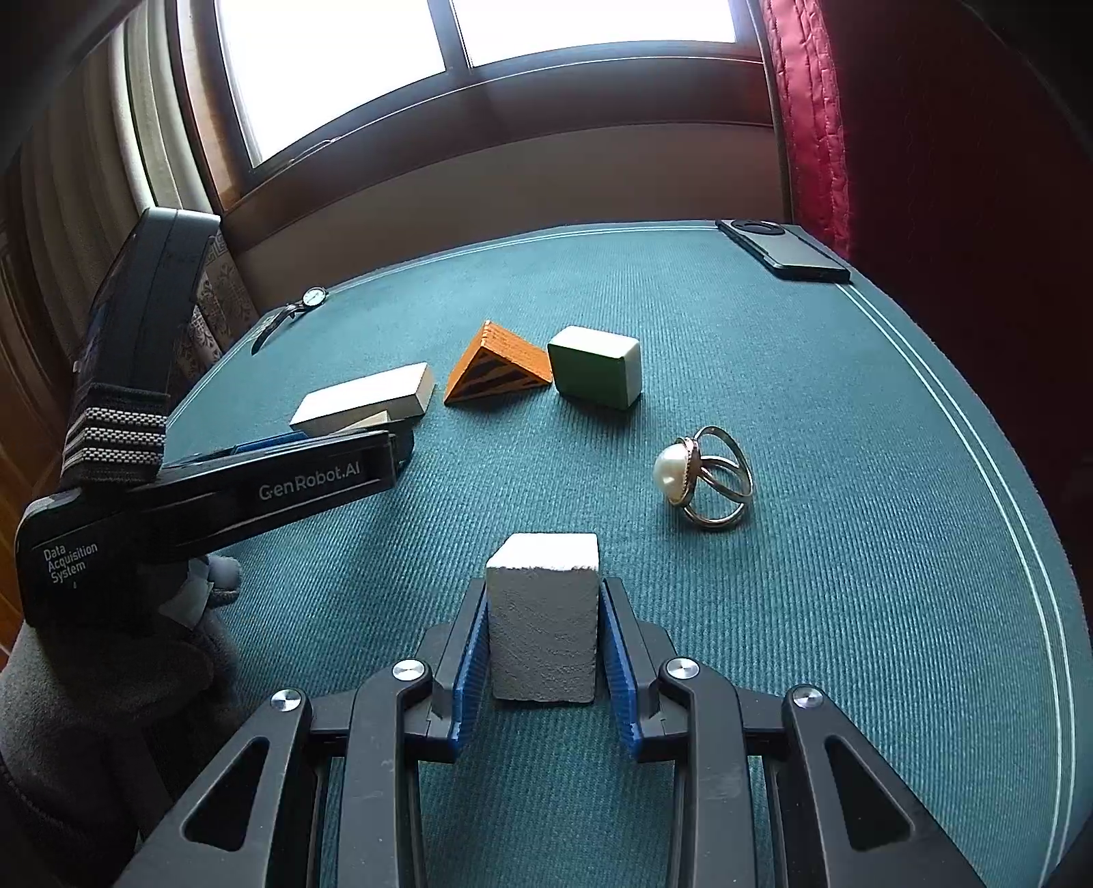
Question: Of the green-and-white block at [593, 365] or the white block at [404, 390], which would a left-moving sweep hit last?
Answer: the white block

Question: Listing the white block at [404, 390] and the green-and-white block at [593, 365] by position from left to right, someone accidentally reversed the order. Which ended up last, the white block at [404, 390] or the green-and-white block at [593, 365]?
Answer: the white block

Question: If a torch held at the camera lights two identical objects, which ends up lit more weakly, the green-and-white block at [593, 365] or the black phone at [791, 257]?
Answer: the black phone

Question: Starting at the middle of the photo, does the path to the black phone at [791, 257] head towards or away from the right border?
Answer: towards

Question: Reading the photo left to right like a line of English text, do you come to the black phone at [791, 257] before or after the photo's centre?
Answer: after

